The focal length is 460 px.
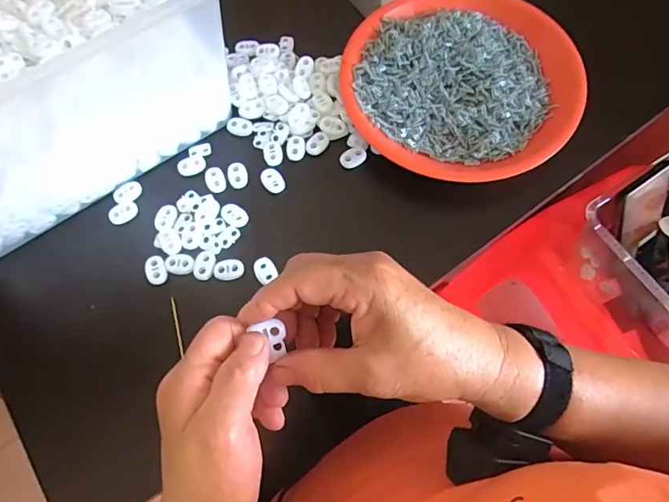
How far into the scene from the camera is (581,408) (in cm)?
26.4

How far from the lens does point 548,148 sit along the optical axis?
0.35 m

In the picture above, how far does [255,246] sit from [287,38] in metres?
0.21

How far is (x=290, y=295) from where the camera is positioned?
24.4cm

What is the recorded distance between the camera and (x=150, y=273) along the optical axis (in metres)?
0.35

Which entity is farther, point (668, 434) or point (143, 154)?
point (143, 154)

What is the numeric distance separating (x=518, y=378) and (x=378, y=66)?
0.27 m

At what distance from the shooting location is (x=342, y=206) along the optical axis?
0.37 m

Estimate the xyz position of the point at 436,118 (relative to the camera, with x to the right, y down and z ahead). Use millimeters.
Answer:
(84, -109, 379)

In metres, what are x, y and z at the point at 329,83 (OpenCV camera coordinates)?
(-0.004, -0.146, 0.400)

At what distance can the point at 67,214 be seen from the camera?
1.238 ft

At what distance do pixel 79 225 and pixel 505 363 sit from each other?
33.4cm

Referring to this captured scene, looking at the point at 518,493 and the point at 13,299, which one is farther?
the point at 13,299

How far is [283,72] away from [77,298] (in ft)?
0.82

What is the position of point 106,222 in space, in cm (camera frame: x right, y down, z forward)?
(-18.3, -2.3, 37.4)

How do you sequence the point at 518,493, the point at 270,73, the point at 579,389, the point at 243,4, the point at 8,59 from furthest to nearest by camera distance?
the point at 243,4 → the point at 270,73 → the point at 8,59 → the point at 579,389 → the point at 518,493

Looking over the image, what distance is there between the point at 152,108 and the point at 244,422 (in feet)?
0.87

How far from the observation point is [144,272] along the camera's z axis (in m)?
0.35

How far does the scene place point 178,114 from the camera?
38.4cm

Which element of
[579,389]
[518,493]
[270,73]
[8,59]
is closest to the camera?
[518,493]

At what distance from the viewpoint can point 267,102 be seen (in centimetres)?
39.7

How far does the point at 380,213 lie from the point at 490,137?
107 millimetres

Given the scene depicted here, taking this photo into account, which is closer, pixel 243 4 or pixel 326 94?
pixel 326 94
